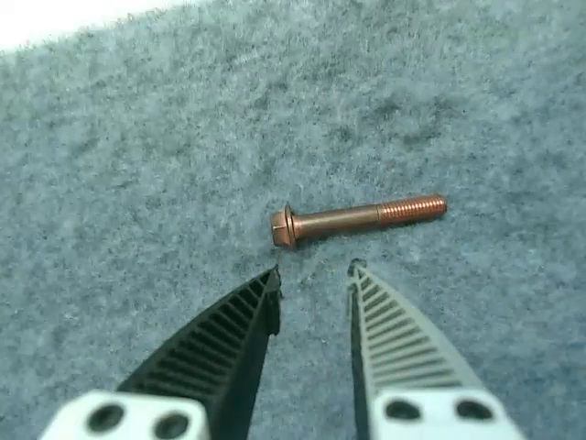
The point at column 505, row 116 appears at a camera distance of 17.5 centimeters.
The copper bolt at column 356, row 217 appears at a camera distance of 17.6 centimeters.
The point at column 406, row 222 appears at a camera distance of 18.2 centimeters.
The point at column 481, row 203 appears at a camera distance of 18.0 centimeters.
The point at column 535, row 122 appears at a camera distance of 17.5 centimeters.
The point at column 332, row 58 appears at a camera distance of 17.5 centimeters.
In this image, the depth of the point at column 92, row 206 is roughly 18.6 centimeters.
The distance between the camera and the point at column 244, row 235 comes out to 18.5 centimeters.
